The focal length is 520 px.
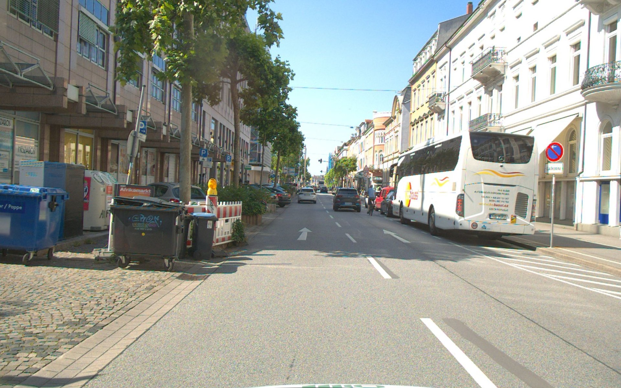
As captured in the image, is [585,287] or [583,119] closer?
[585,287]

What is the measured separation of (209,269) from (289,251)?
292cm

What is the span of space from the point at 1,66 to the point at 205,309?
451 inches

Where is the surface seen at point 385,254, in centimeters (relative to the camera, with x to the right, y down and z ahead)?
(163, 142, 1215)

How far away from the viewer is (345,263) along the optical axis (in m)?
10.9

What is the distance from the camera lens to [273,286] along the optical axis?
819cm

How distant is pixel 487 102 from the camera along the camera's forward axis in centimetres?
3741

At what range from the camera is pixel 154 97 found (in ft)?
117

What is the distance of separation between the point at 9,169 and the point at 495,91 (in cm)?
2929

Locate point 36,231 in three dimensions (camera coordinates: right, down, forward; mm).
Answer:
(-4778, 653, 8947)

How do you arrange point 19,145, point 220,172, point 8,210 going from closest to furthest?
point 8,210
point 19,145
point 220,172

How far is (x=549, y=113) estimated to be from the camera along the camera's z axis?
2740 cm

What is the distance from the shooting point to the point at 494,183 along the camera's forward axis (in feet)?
53.5

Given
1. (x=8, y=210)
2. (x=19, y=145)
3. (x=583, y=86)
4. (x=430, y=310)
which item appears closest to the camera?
(x=430, y=310)

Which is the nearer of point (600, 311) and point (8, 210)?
point (600, 311)

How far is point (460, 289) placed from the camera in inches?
320

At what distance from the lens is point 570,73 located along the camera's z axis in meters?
25.7

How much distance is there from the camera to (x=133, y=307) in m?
6.68

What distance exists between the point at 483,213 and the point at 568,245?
2.93 meters

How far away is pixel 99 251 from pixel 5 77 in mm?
8814

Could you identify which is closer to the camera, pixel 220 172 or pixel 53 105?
pixel 53 105

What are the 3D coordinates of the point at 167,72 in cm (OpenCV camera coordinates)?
(-363, -275, 1280)

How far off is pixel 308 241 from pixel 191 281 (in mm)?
6790
